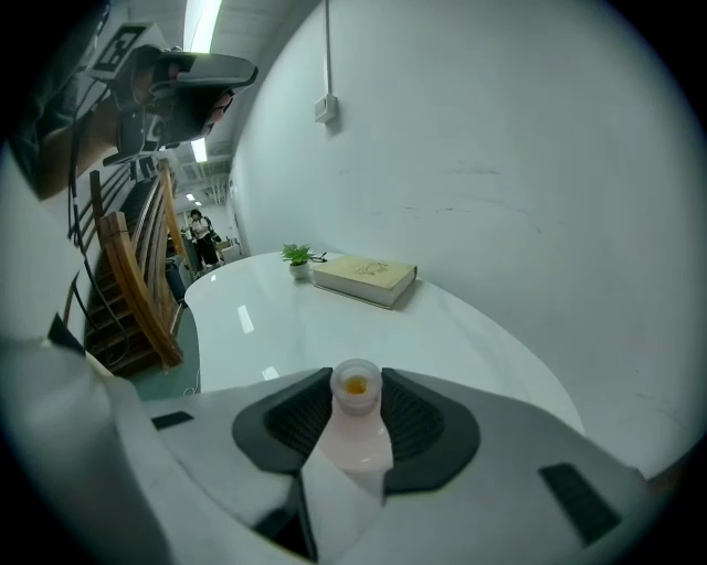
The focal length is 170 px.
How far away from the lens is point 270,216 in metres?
1.300

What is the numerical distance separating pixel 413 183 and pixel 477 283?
11.34 inches

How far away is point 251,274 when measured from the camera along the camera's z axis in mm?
542

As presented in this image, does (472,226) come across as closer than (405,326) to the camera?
No

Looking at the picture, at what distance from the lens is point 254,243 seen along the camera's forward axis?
220.6 cm

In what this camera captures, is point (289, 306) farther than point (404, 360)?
Yes

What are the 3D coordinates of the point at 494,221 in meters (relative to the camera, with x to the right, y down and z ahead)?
(0.282, -0.127, 0.269)

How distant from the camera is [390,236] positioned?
0.483m

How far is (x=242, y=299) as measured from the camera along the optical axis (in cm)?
38.2

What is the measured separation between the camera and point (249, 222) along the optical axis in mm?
2100

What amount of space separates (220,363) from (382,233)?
0.505 meters

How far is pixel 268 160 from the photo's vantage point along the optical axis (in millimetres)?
995

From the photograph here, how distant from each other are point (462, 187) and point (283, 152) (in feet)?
3.352

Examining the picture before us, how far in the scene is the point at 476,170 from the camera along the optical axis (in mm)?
256

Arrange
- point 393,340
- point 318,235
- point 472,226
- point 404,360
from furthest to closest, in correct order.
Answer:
1. point 318,235
2. point 472,226
3. point 393,340
4. point 404,360

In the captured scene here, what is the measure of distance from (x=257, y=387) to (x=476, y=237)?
0.461 meters

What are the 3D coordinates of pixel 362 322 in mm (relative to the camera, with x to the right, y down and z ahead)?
(13, 69, 290)

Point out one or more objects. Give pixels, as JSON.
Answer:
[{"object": "small container", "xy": [357, 411]}]
